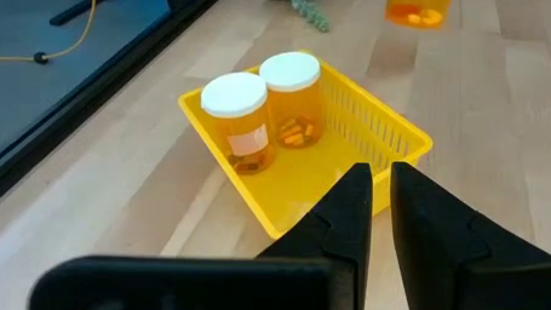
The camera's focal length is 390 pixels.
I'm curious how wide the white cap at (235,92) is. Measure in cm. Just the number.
4.5

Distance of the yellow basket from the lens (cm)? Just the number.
29.2

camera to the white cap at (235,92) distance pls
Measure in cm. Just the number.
27.1

